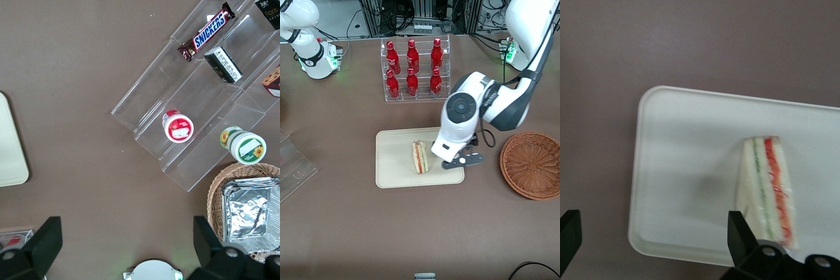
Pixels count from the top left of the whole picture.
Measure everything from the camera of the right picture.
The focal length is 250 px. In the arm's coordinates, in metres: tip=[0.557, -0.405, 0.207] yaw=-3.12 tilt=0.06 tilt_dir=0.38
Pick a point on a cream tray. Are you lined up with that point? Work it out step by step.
Cream tray: at (686, 169)
Going straight down, the gripper lands at: (674, 144)
Error right in the picture ≈ 0.018 m
Error up in the picture ≈ -0.038 m
Picture right, in the arm's axes = (cos(yaw), sin(yaw)) = (cos(-3.12), sin(-3.12)) = (-1.000, -0.022)
Picture up, in the arm's axes = (-sin(yaw), cos(yaw)) = (0.022, -1.000)
Move = error right × picture right + error up × picture up = 0.018 × (-1.000, -0.022) + (-0.038) × (0.022, -1.000) = (-0.019, 0.038) m
Goal = tip + move = (0.557, -0.405) + (-0.019, 0.038) = (0.538, -0.367) m
Length of the move = √((-0.019)² + 0.038²) = 0.042 m
Lined up (within 0.02 m)? 0.042 ≥ 0.02, so no
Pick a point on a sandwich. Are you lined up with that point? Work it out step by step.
Sandwich: at (770, 192)
Going straight down, the gripper lands at: (674, 144)
Error right in the picture ≈ 0.120 m
Error up in the picture ≈ -0.046 m
Picture right, in the arm's axes = (cos(yaw), sin(yaw)) = (cos(-3.12), sin(-3.12)) = (-1.000, -0.022)
Picture up, in the arm's axes = (-sin(yaw), cos(yaw)) = (0.022, -1.000)
Move = error right × picture right + error up × picture up = 0.120 × (-1.000, -0.022) + (-0.046) × (0.022, -1.000) = (-0.121, 0.043) m
Goal = tip + move = (0.557, -0.405) + (-0.121, 0.043) = (0.436, -0.362) m
Length of the move = √((-0.121)² + 0.043²) = 0.128 m
Lined up (within 0.02 m)? 0.128 ≥ 0.02, so no
